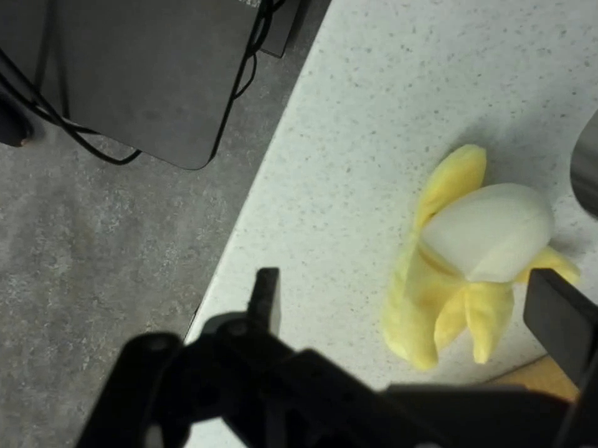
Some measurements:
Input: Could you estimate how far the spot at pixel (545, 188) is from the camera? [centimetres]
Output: 25.7 centimetres.
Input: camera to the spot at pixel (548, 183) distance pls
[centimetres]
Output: 25.6 centimetres.
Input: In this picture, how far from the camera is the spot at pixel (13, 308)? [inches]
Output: 63.0 inches.
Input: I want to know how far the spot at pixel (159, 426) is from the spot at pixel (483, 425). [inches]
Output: 2.4 inches.
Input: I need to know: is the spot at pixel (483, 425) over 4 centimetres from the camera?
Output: Yes.
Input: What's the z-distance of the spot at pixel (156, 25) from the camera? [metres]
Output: 0.310 metres.
